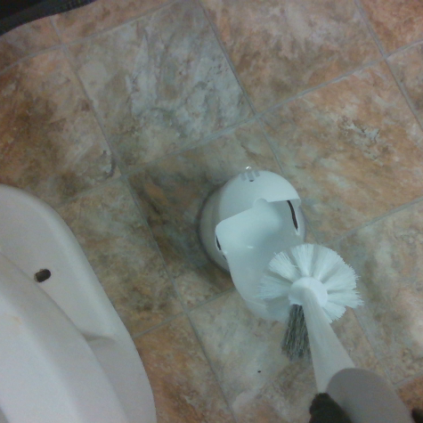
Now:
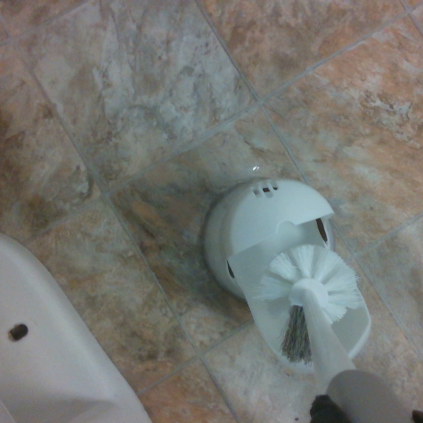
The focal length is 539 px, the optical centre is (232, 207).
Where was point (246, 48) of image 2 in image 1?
[250, 72]
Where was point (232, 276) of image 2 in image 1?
[219, 249]
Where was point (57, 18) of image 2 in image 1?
[102, 32]
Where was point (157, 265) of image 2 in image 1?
[159, 237]
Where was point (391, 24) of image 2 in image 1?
[369, 66]
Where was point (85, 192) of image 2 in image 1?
[108, 172]
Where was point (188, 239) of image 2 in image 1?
[187, 219]
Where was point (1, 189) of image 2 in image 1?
[41, 162]
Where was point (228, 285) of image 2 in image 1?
[216, 258]
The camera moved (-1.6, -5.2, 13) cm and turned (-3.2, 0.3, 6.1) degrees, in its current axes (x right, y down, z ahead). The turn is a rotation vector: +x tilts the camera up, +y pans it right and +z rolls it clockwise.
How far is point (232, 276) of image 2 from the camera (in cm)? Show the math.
In image 1: (219, 249)
Lens distortion: small
With the camera's turn undone = (219, 249) rotated by (3.2, -0.3, -6.1) degrees = (219, 220)
Disparity in y = 220 - 276 = -56 px
Pixels from centre = 220 - 207 = 13 px
Depth = (focal length * move down - pixels from centre * move ahead) / disparity = (539 * (-5.2) - 13 * 13) / (-56) = (-2802.8 - 169) / (-56) = -2971.8 / (-56) = 53.1 cm
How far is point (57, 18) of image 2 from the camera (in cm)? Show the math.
In image 1: (102, 32)
Lens distortion: small
With the camera's turn undone = (102, 32) rotated by (3.2, -0.3, -6.1) degrees = (77, 13)
Disparity in x = 77 - 57 = 20 px
Pixels from centre = 77 - 232 = -155 px
Depth = (focal length * move right - pixels from centre * move ahead) / disparity = (539 * (-1.6) - (-155) * 13) / 20 = (-862.4 - (-2015)) / 20 = 1152.6 / 20 = 57.6 cm
